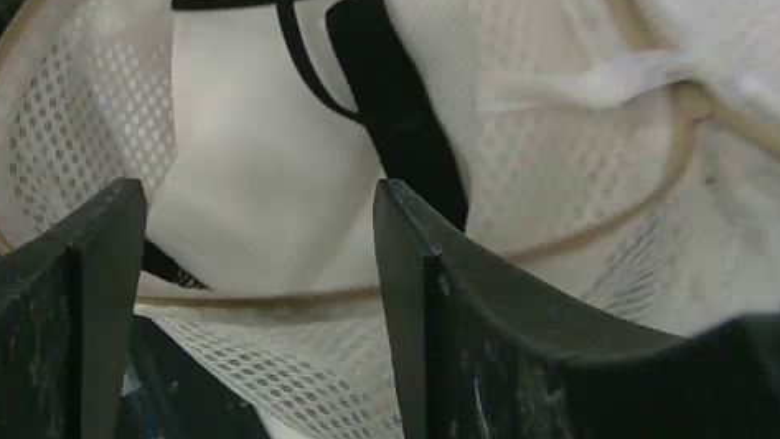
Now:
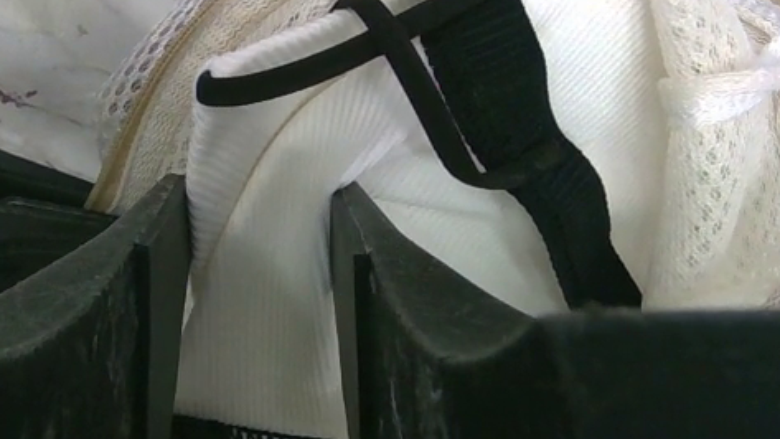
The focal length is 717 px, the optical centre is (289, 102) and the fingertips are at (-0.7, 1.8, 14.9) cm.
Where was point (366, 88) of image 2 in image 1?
[262, 19]
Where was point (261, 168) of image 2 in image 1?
[189, 50]
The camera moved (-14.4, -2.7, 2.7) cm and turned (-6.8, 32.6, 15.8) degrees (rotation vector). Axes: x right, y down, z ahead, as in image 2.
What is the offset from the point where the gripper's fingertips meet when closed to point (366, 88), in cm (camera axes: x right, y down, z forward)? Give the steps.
Same point in image 1: (262, 19)
Lens distortion: small
With the camera's turn undone = (262, 19) rotated by (6.8, -32.6, -15.8) degrees = (-254, -19)
Shift in x = -254 - 366 = -620 px
Pixels from centre = -254 - 289 = -543 px
Depth = (focal length * move right - pixels from centre * move ahead) / shift = (717 * (-14.4) - (-543) * 2.7) / (-620) = (-10324.8 - (-1466.1)) / (-620) = -8858.7 / (-620) = 14.3 cm
Right of the camera = (x - centre x) * depth / focal length = (366 - 289) * 14.3 / 717 = 1.5 cm
Down from the camera = (y - centre y) * depth / focal length = (88 - 102) * 14.3 / 717 = -0.3 cm
From the fingertips = (right, down, depth) - fingertips = (1.5, -0.3, 14.3) - (-0.7, 1.8, 14.9) = (2.2, -2.1, -0.6) cm
Between the fingers? no
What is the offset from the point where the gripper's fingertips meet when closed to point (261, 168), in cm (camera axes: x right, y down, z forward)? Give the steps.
Same point in image 1: (189, 50)
Lens distortion: small
With the camera's turn undone = (189, 50) rotated by (6.8, -32.6, -15.8) degrees = (-355, 41)
Shift in x = -355 - 261 = -616 px
Pixels from centre = -355 - 289 = -644 px
Depth = (focal length * move right - pixels from centre * move ahead) / shift = (717 * (-14.4) - (-644) * 2.7) / (-616) = (-10324.8 - (-1738.8)) / (-616) = -8586 / (-616) = 13.9 cm
Right of the camera = (x - centre x) * depth / focal length = (261 - 289) * 13.9 / 717 = -0.5 cm
Down from the camera = (y - centre y) * depth / focal length = (168 - 102) * 13.9 / 717 = 1.3 cm
From the fingertips = (right, down, depth) - fingertips = (-0.5, 1.3, 13.9) - (-0.7, 1.8, 14.9) = (0.2, -0.5, -1.0) cm
Between the fingers? maybe
